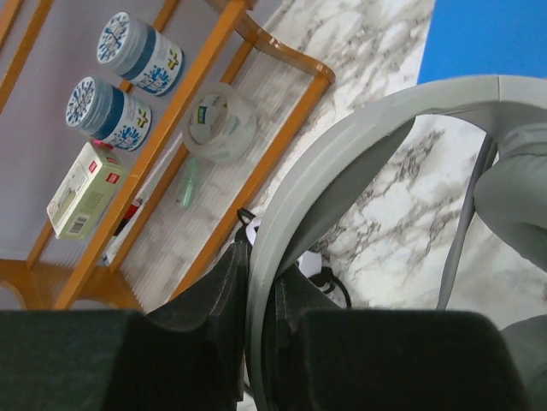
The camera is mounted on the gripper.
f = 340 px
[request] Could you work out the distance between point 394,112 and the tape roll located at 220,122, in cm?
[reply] ~41.7 centimetres
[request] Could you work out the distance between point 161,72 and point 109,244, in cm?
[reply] ~40.6 centimetres
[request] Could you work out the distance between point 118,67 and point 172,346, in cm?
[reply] ~37.9 centimetres
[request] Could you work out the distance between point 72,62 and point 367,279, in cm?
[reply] ~45.3 centimetres
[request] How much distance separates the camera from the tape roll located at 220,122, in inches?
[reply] ~19.3 inches
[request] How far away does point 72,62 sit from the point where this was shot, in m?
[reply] ~0.424 metres
